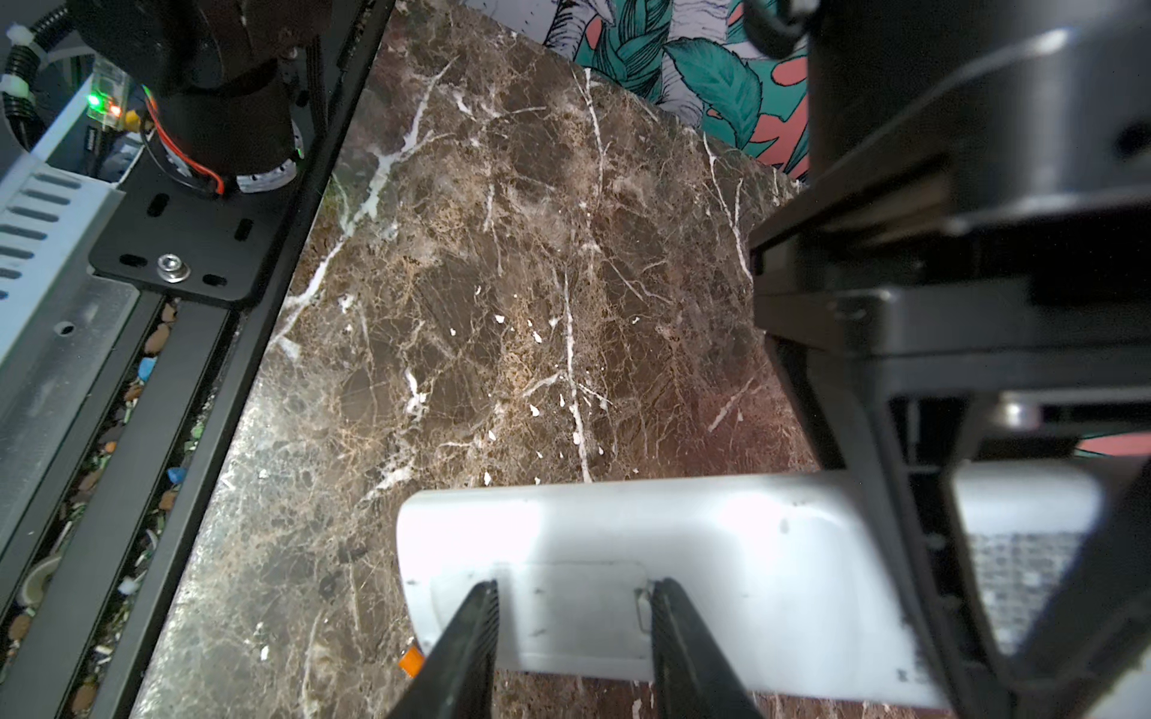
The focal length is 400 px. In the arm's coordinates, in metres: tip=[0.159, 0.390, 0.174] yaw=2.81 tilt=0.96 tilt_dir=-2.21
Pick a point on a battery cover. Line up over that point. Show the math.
Battery cover: at (570, 598)
Where the gripper would land: (555, 600)
Error right in the image ~ 0.004 m
Error up in the image ~ 0.001 m
Image right, in the arm's axes = (cos(yaw), sin(yaw)) = (cos(2.81), sin(2.81)) = (-0.946, 0.326)
Image up, in the arm's axes = (-sin(yaw), cos(yaw)) = (-0.326, -0.946)
Move = error right * image right + error up * image up = 0.004 * (-0.946, 0.326) + 0.001 * (-0.326, -0.946) = (-0.004, 0.000) m
Target = tip + move = (0.159, 0.390) + (-0.004, 0.000) = (0.155, 0.390) m
Length of the move = sqrt((-0.004)**2 + 0.000**2) = 0.004 m
Lined up before the move (within 0.02 m)? 0.004 < 0.02, so yes
